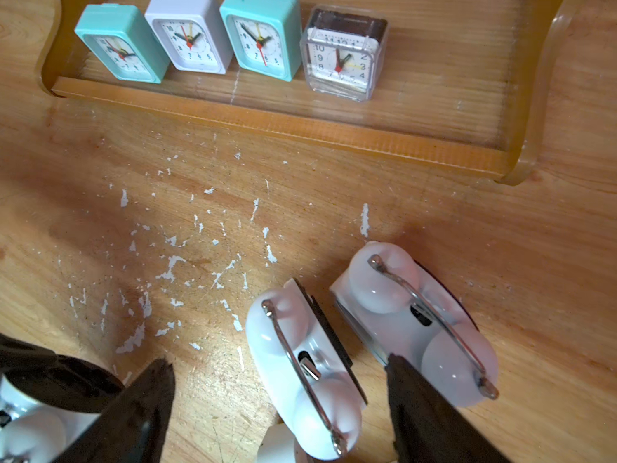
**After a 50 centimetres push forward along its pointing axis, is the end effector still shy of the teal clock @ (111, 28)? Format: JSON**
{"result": false}

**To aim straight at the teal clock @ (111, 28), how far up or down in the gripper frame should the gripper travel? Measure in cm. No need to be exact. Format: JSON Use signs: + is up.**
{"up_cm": 12}

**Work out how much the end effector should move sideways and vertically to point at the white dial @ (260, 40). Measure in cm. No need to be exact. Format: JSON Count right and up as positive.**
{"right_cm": -2, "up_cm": 11}

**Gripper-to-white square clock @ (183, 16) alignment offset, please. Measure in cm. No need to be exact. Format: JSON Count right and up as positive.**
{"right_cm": -8, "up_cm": 12}

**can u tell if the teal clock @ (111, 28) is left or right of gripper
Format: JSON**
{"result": "left"}

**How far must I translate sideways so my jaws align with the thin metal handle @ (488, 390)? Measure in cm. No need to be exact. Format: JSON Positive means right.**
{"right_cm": 9}

